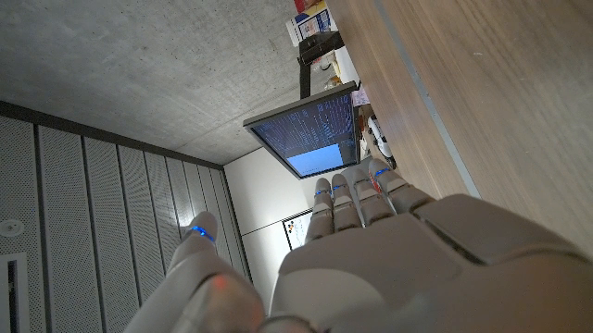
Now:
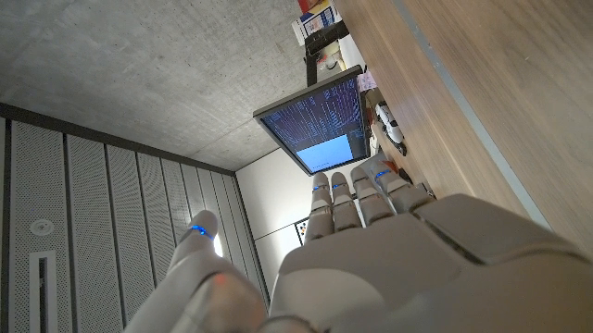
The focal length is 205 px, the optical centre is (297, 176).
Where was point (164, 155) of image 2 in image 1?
[147, 148]
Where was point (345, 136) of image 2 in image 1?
[336, 145]
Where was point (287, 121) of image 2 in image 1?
[278, 131]
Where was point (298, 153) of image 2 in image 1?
[289, 159]
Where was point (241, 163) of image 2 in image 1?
[229, 157]
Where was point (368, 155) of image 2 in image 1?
[358, 162]
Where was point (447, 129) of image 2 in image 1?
[440, 174]
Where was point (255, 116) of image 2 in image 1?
[245, 125]
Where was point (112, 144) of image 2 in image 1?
[90, 136]
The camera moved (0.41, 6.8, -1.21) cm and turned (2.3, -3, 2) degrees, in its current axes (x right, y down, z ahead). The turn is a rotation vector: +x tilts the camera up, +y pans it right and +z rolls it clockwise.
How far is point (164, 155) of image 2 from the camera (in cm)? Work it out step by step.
In image 1: (147, 148)
Lens distortion: small
With the camera's turn undone = (147, 148) rotated by (-2.3, 3, -2) degrees = (163, 162)
Shift in y = 162 - 155 = 7 px, too small to triangulate
Depth ~ 178.5 cm
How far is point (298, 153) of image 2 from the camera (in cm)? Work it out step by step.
In image 1: (289, 159)
Lens distortion: small
With the camera's turn undone = (289, 159) rotated by (-2.3, 3, -2) degrees = (299, 167)
Shift in y = 167 - 153 = 14 px
Pixels from centre = 167 - 176 = -9 px
Depth = (focal length * move down - pixels from centre * move ahead) / shift = (205 * 6.8 - (-9) * (-1.21)) / 14 = (1394 - 10.89) / 14 = 1383.11 / 14 = 98.8 cm
